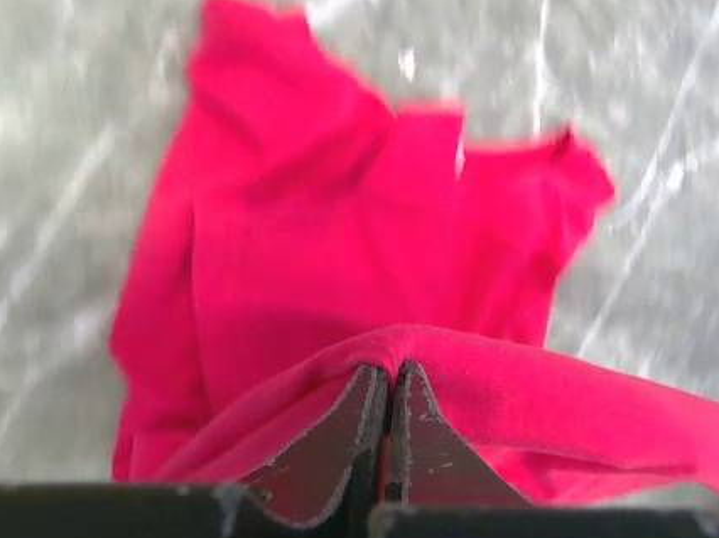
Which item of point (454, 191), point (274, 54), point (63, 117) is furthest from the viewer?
point (454, 191)

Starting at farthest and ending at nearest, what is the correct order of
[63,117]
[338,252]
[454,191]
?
[454,191] → [338,252] → [63,117]

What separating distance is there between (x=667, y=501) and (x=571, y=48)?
34.7cm

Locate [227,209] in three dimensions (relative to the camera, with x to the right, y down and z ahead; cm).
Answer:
(-5.3, -2.4, 27.4)

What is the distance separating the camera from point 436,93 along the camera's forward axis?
1.091 feet

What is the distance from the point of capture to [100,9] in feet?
0.832

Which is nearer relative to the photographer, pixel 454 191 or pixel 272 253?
pixel 272 253

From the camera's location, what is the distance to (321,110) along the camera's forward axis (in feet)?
0.938

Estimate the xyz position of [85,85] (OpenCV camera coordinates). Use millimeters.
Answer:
(-100, -67, 254)

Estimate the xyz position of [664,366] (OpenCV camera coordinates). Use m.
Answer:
(0.224, 0.072, 0.464)

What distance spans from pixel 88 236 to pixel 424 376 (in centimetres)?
17.6

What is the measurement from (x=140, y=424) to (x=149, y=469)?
0.019m

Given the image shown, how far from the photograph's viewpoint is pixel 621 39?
0.399 meters

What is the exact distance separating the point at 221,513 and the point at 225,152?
0.819ft

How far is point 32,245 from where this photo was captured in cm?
25.1

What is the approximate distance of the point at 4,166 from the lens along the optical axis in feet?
0.800

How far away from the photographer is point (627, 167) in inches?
16.35

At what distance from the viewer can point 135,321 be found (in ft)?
0.876

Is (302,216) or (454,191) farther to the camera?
(454,191)

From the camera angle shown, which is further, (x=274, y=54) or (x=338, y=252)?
(x=338, y=252)

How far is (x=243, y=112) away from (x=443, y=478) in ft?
0.716

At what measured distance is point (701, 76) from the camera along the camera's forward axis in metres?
0.445

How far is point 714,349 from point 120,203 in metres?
0.449
